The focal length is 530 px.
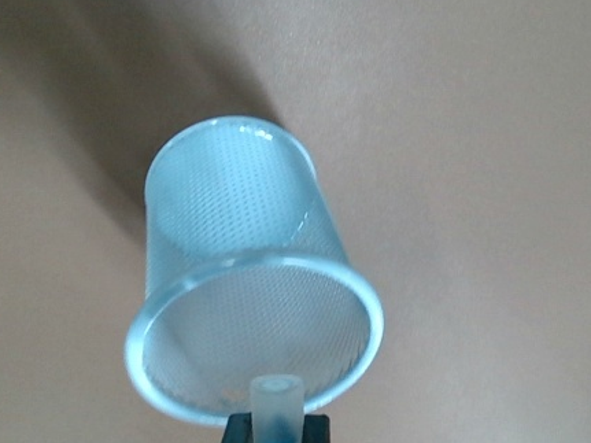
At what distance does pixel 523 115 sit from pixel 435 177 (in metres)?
0.050

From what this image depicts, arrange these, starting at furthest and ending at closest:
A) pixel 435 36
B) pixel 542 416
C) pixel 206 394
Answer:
pixel 542 416 > pixel 435 36 > pixel 206 394

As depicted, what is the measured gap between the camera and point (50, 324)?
0.277 m

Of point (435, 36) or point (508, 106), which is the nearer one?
point (435, 36)

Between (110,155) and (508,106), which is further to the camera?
(508,106)

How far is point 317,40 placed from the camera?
0.707ft

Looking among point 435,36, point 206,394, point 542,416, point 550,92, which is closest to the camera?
point 206,394

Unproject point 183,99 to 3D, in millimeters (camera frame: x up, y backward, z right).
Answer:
(49, -220, -45)

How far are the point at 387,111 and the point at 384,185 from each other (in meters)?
0.040

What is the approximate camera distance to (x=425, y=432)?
41.3 cm

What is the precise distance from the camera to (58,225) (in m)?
0.244

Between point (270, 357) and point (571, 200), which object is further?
point (571, 200)

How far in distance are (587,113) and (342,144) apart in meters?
0.126

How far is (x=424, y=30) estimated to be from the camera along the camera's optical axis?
0.726 feet

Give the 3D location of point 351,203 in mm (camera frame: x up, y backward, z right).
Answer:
(9, -266, 28)

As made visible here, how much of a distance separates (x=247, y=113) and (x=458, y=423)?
0.317 m

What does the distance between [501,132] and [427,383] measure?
197 millimetres

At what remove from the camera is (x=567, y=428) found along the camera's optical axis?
456 mm

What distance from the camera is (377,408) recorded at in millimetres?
380

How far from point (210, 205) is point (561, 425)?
42.2 cm

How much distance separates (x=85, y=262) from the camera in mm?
258

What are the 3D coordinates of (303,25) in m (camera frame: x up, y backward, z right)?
(0.077, -0.211, 0.003)

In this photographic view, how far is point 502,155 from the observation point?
266 millimetres
